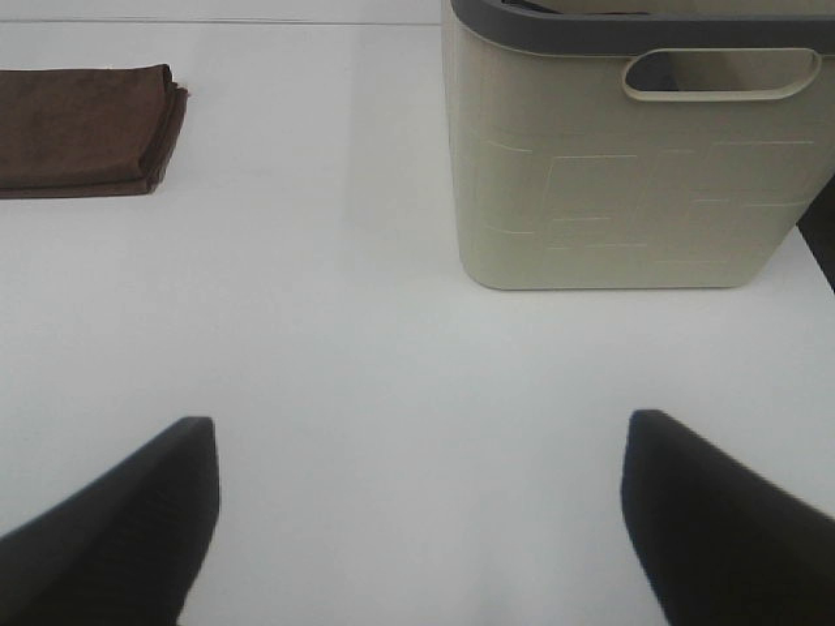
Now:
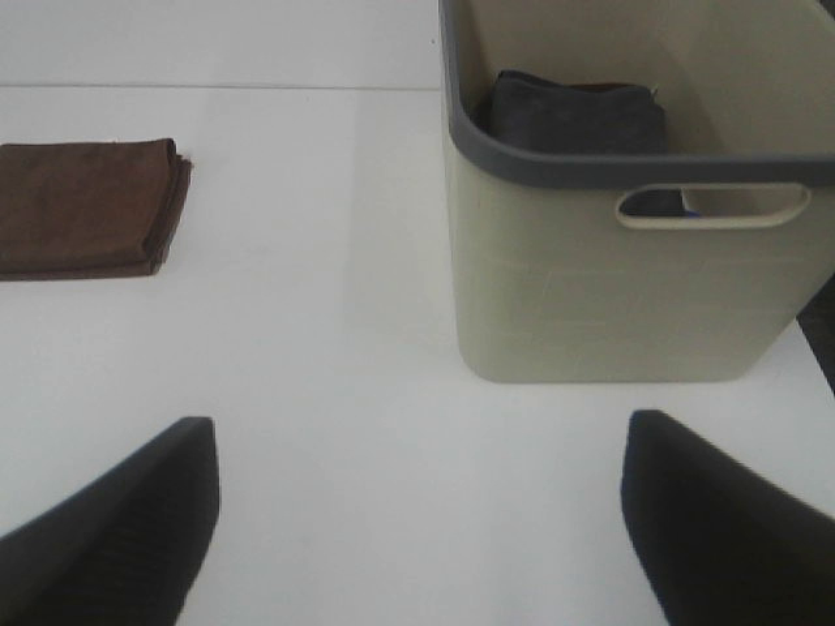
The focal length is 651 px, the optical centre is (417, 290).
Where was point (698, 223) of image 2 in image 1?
[707, 96]
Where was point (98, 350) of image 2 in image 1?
[95, 262]
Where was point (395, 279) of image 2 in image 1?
[396, 199]
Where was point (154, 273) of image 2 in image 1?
[151, 192]
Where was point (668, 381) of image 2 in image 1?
[672, 292]
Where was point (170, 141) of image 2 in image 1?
[165, 67]
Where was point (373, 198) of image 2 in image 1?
[373, 124]
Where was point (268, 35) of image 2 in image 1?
out of view
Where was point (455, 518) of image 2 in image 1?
[458, 417]
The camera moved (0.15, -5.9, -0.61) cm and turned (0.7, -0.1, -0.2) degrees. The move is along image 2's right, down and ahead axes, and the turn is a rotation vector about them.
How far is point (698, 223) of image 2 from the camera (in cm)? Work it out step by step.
Match in image 1: (707, 96)
Lens distortion: small
Without the rotation = (707, 96) rotated by (-0.7, 0.1, 0.2) degrees = (708, 105)
Disparity in y = 105 − 223 = -118 px
Pixels from centre = 105 − 290 = -185 px
Depth = (focal length × move down − pixels from centre × move ahead) ÷ disparity = (651 × (-5.9) − (-185) × (-0.61)) ÷ (-118) = (-3840.9 − 112.85) ÷ (-118) = -3953.75 ÷ (-118) = 33.5 cm
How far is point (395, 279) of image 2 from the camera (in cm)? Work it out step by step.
Match in image 1: (396, 199)
Lens distortion: small
Without the rotation = (396, 199) rotated by (-0.7, 0.1, 0.2) degrees = (397, 207)
Disparity in y = 207 − 279 = -72 px
Pixels from centre = 207 − 290 = -83 px
Depth = (focal length × move down − pixels from centre × move ahead) ÷ disparity = (651 × (-5.9) − (-83) × (-0.61)) ÷ (-72) = (-3840.9 − 50.63) ÷ (-72) = -3891.53 ÷ (-72) = 54.0 cm
